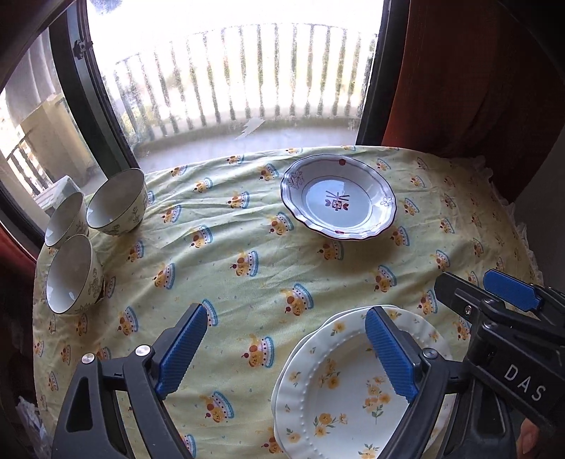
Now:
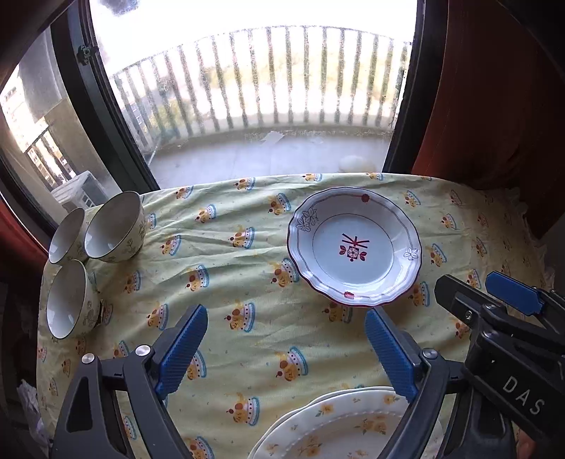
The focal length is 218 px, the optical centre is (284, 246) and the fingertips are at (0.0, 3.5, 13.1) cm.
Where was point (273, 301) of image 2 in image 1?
[273, 247]
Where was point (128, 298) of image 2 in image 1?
[131, 266]
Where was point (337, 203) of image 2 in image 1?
[318, 168]
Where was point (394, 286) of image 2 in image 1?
[376, 224]
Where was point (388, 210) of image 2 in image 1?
[362, 170]
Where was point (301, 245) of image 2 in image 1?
[293, 198]
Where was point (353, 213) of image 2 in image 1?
[333, 175]
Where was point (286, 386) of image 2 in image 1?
[296, 321]
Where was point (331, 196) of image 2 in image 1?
[312, 161]
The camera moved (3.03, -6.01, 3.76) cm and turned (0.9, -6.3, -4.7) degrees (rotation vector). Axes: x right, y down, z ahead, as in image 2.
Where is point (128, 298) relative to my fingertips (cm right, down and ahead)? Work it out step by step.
Match in image 1: (131, 266)
Lens distortion: too large to triangulate
Depth: about 25.7 cm
Right of the camera: about -23.4 cm
Down from the camera: about 7.7 cm
From the fingertips = (right, down, depth) - fingertips = (-23.4, 7.7, 25.7) - (0.0, 3.5, 13.1) = (-23.4, 4.2, 12.6) cm
Between the fingers? no
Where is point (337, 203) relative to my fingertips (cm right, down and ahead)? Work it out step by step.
Match in image 1: (318, 168)
Lens distortion: too large to triangulate
Depth: about 30.2 cm
Right of the camera: about 7.6 cm
Down from the camera: about -6.1 cm
From the fingertips = (right, down, depth) - fingertips = (7.6, -6.1, 30.2) - (0.0, 3.5, 13.1) = (7.6, -9.6, 17.1) cm
Between the fingers? no
